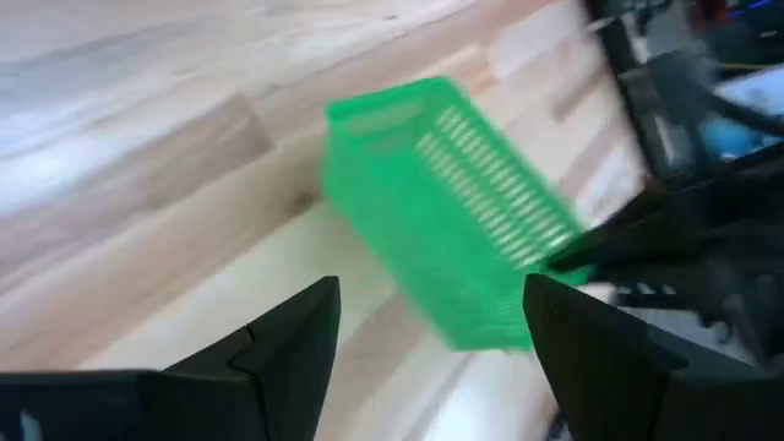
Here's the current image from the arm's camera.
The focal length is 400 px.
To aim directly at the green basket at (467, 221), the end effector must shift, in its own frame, down.
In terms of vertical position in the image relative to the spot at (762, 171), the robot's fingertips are further down.
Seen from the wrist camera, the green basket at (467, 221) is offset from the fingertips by 35 mm right.
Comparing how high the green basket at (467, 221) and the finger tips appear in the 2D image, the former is higher.
